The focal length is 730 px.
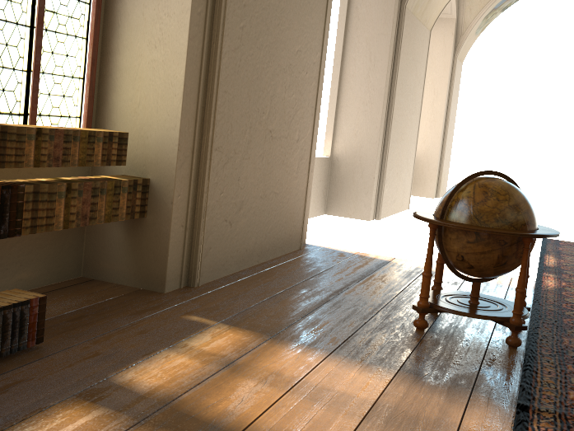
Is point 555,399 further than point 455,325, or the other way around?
point 455,325

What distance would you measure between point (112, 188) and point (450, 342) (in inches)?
122

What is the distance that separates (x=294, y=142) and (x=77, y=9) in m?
3.54

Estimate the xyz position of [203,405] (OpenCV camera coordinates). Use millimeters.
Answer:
(-480, 1087, 4211)

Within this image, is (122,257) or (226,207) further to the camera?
(226,207)

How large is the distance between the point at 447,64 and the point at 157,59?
15846mm

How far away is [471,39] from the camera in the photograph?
861 inches

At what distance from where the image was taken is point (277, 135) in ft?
28.2

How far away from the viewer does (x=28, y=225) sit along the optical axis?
17.1ft

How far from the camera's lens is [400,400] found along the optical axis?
4650 mm

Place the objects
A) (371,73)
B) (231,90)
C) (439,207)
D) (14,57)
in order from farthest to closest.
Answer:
(371,73), (231,90), (439,207), (14,57)

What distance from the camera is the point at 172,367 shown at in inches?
188

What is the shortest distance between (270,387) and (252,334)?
3.74 ft

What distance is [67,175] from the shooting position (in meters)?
6.60

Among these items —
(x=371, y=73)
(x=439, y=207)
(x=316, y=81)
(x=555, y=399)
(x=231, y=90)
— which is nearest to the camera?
(x=555, y=399)

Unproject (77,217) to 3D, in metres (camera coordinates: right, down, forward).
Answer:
(-1.64, 0.02, 5.75)

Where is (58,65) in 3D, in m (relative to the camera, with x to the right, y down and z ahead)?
(-1.95, -1.28, 6.23)

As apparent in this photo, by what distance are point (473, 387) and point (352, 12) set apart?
1018 centimetres

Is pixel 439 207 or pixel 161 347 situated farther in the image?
pixel 439 207

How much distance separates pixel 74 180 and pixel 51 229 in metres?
0.55

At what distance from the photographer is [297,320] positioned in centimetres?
629

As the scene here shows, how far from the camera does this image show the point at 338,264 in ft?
30.0

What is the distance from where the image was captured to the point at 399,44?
14.0 m
